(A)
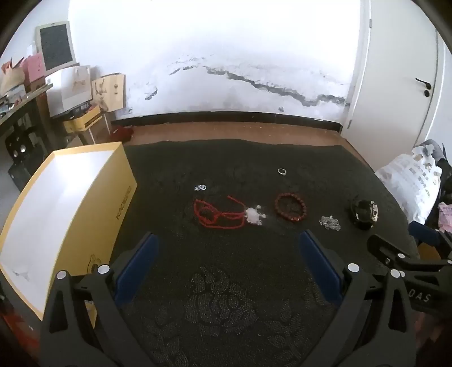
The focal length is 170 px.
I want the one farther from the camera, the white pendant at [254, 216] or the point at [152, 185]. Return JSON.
{"answer": "point at [152, 185]"}
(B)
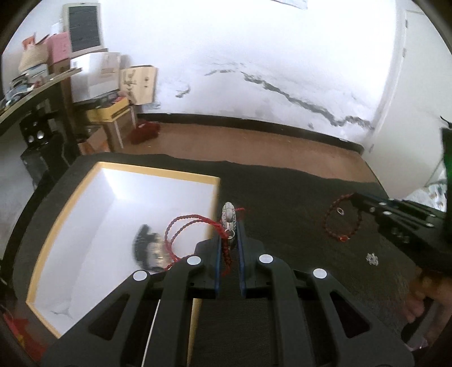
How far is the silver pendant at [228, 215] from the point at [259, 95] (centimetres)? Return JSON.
{"answer_cm": 149.4}
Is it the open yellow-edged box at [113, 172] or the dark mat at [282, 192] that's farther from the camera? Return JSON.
{"answer": "dark mat"}
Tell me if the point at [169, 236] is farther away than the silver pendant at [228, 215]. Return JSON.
{"answer": true}
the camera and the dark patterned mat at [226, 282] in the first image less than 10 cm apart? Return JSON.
{"answer": false}
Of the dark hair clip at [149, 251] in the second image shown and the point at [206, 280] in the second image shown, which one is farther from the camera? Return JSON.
{"answer": "dark hair clip at [149, 251] in the second image shown"}
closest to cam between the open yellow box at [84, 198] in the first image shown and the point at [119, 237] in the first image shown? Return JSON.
{"answer": "open yellow box at [84, 198] in the first image shown"}
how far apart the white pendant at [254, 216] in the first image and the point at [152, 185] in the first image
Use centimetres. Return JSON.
{"answer_cm": 21.6}
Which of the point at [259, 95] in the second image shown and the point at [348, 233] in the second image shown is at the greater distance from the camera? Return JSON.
{"answer": "point at [259, 95] in the second image shown"}
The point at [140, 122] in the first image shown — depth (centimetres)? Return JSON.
{"answer_cm": 150.6}
